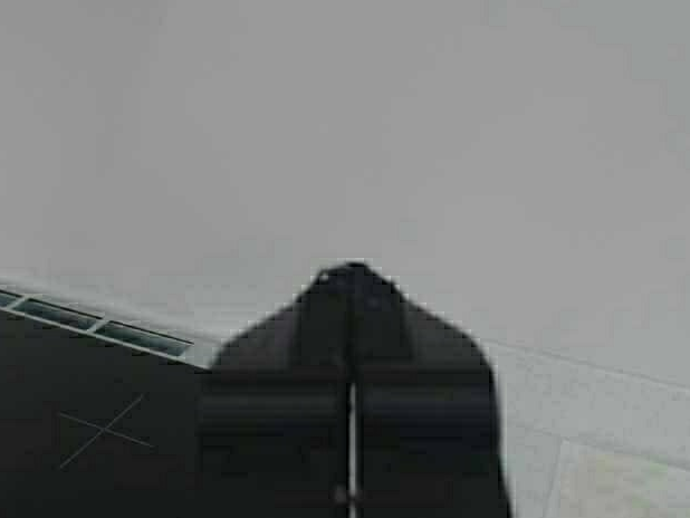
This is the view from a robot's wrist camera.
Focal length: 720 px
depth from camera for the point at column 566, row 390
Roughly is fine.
Roughly 0.67 meters.
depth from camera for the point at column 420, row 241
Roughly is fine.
Roughly 0.67 meters.
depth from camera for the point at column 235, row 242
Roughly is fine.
Roughly 0.80 meters.
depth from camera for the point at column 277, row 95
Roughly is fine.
Roughly 0.68 meters.
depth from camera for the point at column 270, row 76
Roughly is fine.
Roughly 0.67 meters.
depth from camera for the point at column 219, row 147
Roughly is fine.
Roughly 0.75 meters.
